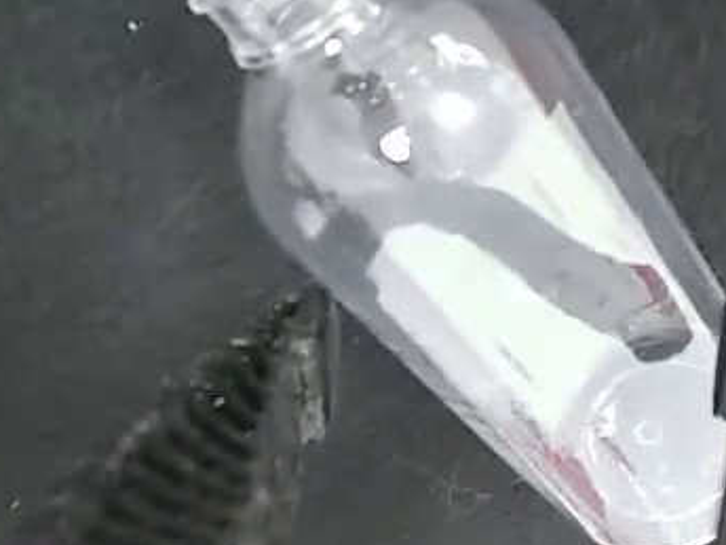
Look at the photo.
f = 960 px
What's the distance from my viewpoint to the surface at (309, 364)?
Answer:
The camera is 12.1 centimetres from the surface at (309, 364).
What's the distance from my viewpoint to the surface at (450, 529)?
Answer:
The camera is 20.3 centimetres from the surface at (450, 529).
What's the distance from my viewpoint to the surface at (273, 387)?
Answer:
The camera is 11.4 centimetres from the surface at (273, 387).
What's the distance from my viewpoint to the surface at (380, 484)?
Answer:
The camera is 18.9 centimetres from the surface at (380, 484).
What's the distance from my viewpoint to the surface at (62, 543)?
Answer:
The camera is 9.0 centimetres from the surface at (62, 543).
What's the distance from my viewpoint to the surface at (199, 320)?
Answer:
The camera is 15.7 centimetres from the surface at (199, 320).
